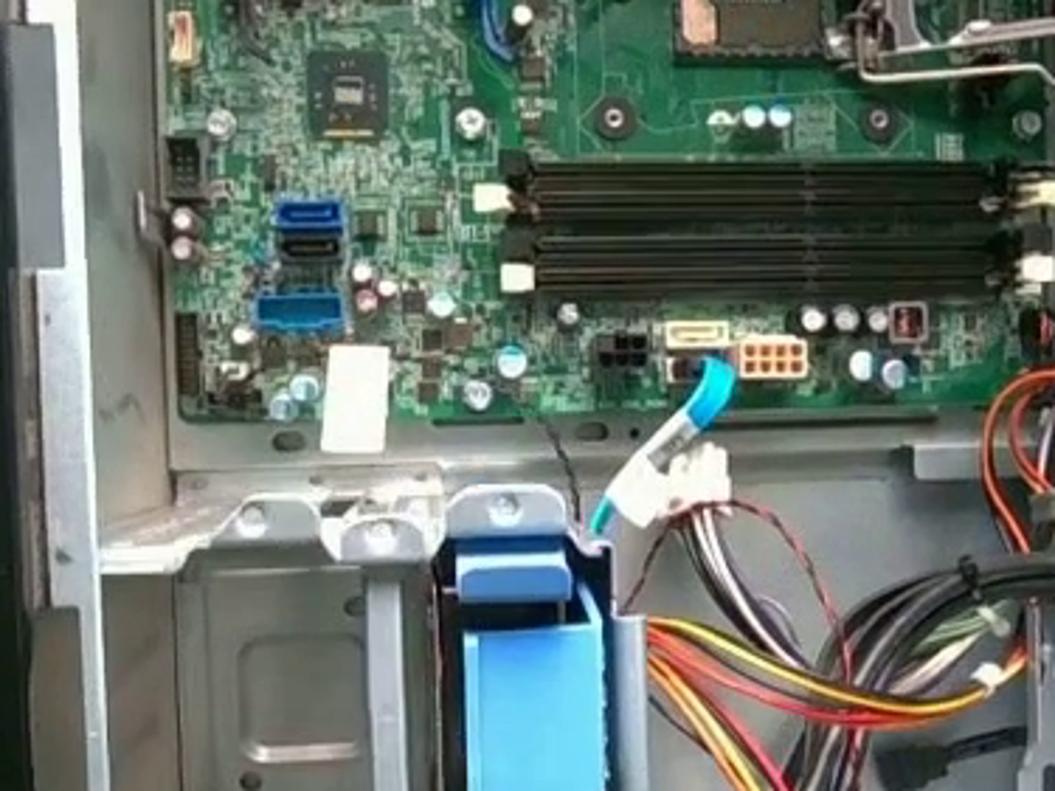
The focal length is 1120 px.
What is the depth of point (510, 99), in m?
0.30
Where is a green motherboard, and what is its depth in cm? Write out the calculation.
Location: (519, 122)
Edges: (167, 92), (1042, 92)
Size in the image = 1042 - 167 = 875 px
Actual size ≈ 24.0 cm
Depth = focal length × actual size / size in the image = 1120 × 24.0 / 875 = 30.7 cm
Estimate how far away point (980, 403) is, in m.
0.32
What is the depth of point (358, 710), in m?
0.31
